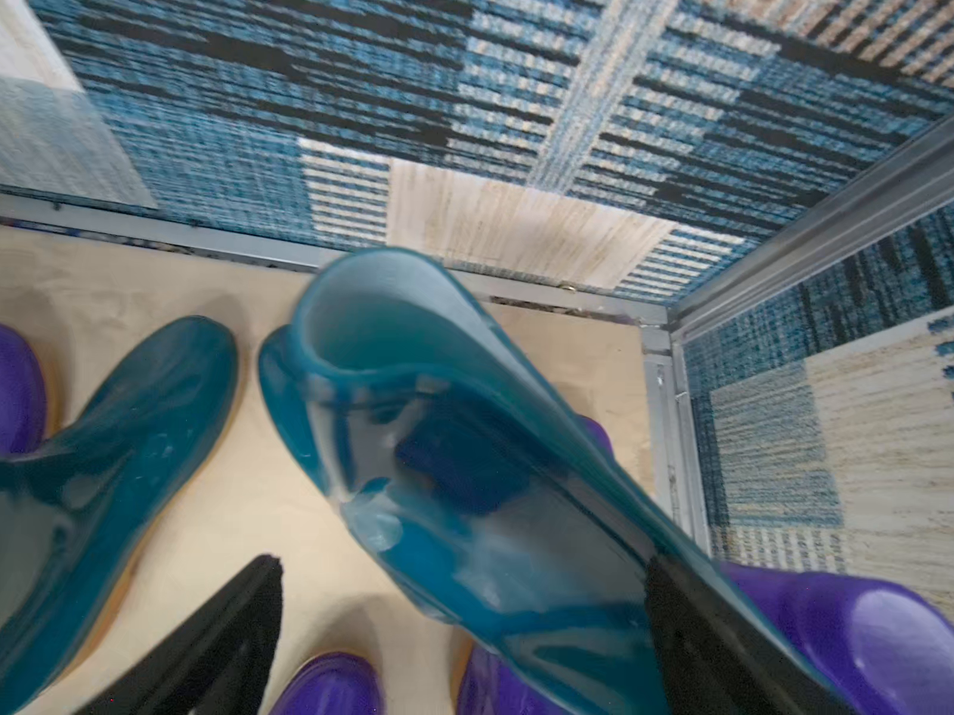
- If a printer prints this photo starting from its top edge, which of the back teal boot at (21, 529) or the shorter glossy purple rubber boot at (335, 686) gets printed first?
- The back teal boot
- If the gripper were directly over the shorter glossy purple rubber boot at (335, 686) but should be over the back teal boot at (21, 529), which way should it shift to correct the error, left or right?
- Left
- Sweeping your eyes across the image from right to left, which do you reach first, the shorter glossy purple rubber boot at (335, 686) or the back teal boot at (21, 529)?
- The shorter glossy purple rubber boot
